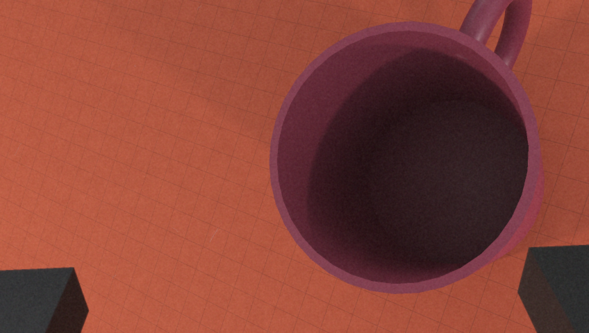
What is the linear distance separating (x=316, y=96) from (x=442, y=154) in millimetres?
96

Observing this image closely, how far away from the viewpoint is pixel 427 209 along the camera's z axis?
271mm

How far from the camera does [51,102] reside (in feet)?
1.279

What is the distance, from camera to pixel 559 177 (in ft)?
0.826

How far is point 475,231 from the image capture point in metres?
0.261

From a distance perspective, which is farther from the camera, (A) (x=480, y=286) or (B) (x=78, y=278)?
(B) (x=78, y=278)

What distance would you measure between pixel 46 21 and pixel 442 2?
0.918ft

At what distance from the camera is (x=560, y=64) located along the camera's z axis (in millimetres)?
256

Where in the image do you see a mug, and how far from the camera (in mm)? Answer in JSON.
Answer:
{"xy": [410, 152], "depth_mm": 277}

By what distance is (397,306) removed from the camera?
0.906 ft

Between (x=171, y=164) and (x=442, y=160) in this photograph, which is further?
(x=171, y=164)

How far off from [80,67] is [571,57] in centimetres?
30.1

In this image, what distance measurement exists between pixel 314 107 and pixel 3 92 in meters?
0.304

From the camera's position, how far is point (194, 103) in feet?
1.114

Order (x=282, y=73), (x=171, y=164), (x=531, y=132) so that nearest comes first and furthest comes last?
(x=531, y=132) < (x=282, y=73) < (x=171, y=164)

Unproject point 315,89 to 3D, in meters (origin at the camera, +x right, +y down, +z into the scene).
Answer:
(0.007, -0.027, 0.197)

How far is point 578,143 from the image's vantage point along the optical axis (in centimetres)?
25.0

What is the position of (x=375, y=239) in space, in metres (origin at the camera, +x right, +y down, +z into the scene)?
(0.036, 0.033, 0.250)
